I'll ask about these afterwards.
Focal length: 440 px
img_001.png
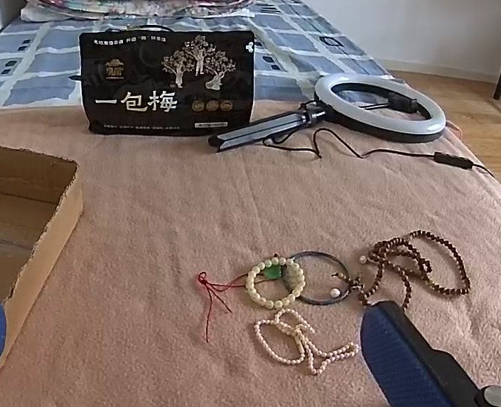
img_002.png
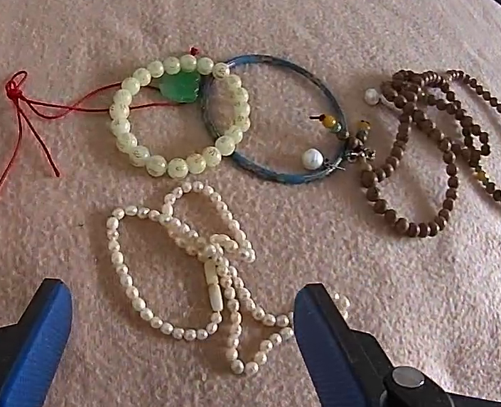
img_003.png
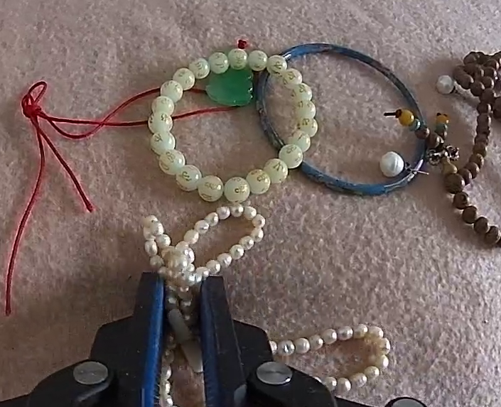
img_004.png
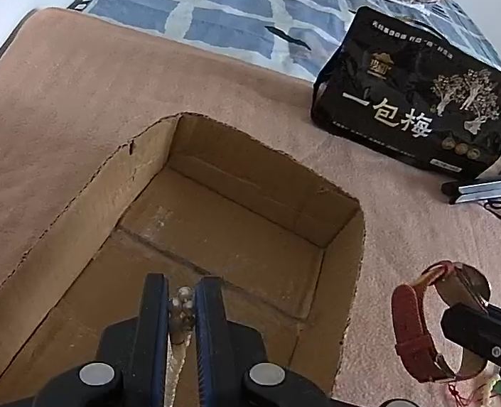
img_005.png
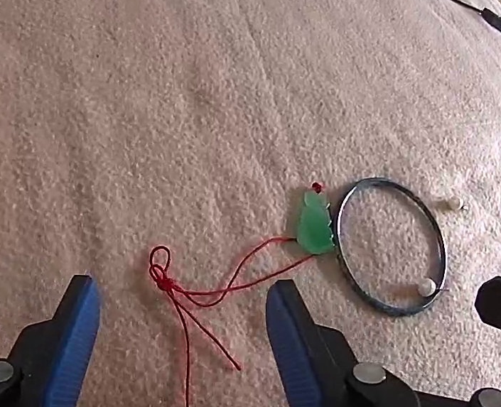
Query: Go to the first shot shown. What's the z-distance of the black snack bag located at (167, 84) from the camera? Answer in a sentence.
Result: Measured from the camera, the black snack bag located at (167, 84) is 57.3 centimetres away.
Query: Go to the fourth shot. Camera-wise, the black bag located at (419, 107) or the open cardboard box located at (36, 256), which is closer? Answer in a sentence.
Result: Of the black bag located at (419, 107) and the open cardboard box located at (36, 256), the camera is closer to the open cardboard box.
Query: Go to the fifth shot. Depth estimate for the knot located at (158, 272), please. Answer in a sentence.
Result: Seen from the camera, the knot located at (158, 272) lies at a depth of 15.8 centimetres.
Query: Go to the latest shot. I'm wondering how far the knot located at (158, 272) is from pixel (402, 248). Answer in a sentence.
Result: A straight line from pixel (402, 248) to the knot located at (158, 272) would be 12.1 centimetres long.
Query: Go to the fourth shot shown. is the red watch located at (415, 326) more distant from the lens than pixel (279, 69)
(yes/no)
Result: no
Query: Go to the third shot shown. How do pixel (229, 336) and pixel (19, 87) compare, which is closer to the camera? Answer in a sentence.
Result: Of the two, pixel (229, 336) and pixel (19, 87), the one nearest the camera is pixel (229, 336).
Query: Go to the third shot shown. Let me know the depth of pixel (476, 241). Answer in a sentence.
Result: The range from the camera to pixel (476, 241) is 15.3 centimetres.
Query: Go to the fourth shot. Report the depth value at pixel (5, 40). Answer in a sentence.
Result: The z-distance from the camera to pixel (5, 40) is 40.2 centimetres.
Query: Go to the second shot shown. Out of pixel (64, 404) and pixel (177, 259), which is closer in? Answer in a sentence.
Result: Between pixel (64, 404) and pixel (177, 259), the one that comes first in depth is pixel (64, 404).
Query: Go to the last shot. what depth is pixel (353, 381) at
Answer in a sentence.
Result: The estimated depth of pixel (353, 381) from the camera is 7.8 centimetres.
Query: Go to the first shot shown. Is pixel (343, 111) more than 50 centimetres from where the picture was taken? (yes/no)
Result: yes
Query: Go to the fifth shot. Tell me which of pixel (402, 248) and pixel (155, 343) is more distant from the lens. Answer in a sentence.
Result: Of pixel (402, 248) and pixel (155, 343), the one farther from the camera is pixel (402, 248).
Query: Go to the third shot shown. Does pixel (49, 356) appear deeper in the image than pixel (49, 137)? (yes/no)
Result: no
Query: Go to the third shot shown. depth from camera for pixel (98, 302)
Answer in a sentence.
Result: The camera is separated from pixel (98, 302) by 11.5 centimetres.
